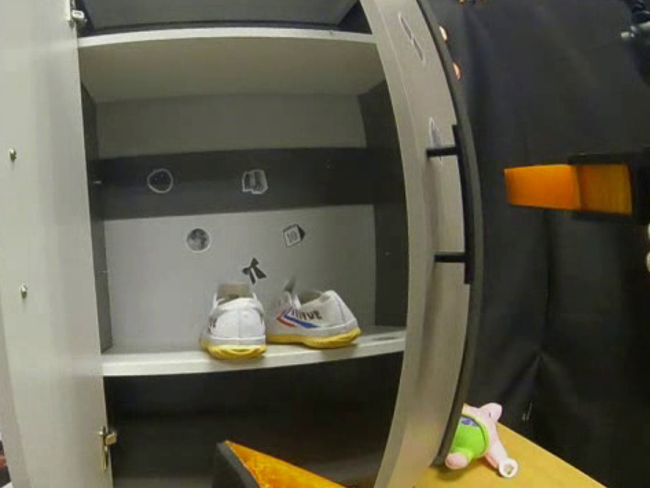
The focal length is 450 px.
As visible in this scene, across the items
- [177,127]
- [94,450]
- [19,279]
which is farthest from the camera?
[177,127]

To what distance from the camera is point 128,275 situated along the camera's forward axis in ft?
2.198

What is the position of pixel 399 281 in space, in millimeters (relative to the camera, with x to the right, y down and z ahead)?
(132, 68, 759)

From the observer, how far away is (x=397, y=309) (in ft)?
2.505

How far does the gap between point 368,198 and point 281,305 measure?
1.084ft

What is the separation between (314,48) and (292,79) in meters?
0.114

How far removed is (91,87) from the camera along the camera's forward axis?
0.537 meters

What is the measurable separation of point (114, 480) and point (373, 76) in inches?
31.61

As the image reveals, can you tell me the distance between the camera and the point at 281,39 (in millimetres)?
506

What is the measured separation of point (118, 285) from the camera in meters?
0.664

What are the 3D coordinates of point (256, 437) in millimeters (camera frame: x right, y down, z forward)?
(-87, 363, 671)

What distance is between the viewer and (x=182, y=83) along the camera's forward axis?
595 mm

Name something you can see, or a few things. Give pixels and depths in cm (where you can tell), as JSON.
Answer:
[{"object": "shoe cabinet", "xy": [226, 176], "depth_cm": 72.7}, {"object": "small plush toy", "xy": [478, 437]}]

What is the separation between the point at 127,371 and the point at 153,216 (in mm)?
326

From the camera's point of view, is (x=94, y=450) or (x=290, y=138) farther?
(x=290, y=138)

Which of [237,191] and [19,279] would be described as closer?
[19,279]

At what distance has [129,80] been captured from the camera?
54.5 centimetres

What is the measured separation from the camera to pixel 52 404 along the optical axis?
0.837ft
